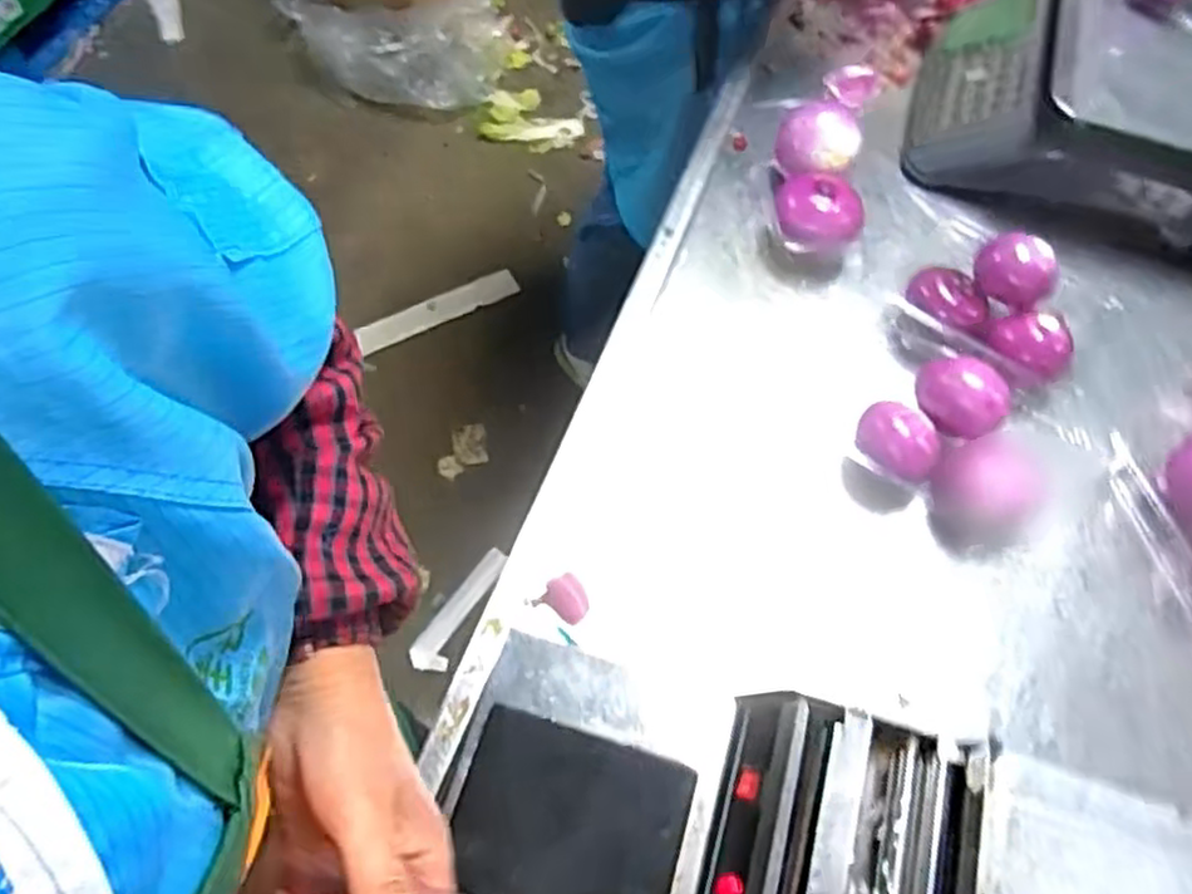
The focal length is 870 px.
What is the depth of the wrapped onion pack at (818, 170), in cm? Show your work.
Edge pixels: (818, 98), (818, 262)
True size ≈ 15.2 cm
Apparent size = 262 - 98 = 164 px
Distance from the camera = focal length * true size / apparent size = 870 * 15.2 / 164 = 80.6 cm
